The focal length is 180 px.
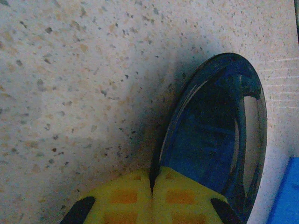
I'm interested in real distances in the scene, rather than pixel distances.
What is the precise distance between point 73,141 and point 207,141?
90mm

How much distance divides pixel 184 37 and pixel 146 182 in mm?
94

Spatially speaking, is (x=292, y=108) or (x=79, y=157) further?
(x=292, y=108)

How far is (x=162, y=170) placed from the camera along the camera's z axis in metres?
0.086

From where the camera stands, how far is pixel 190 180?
77mm

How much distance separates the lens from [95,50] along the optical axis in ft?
0.276

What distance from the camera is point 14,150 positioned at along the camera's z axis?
67 millimetres

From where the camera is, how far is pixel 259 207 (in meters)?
0.227

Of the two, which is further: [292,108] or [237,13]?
[292,108]

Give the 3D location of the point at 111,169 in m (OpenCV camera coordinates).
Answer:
(-0.019, 0.030, 0.093)

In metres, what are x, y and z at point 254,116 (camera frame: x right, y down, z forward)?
(0.097, 0.005, 0.166)

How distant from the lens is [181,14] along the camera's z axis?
11.8cm

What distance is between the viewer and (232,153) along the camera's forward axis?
152 millimetres

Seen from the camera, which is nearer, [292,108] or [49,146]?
[49,146]

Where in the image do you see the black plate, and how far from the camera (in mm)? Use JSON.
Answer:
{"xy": [210, 140], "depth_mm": 131}

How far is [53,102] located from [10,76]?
0.017 metres

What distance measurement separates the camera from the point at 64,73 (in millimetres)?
77

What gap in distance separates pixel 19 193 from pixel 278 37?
0.976 feet
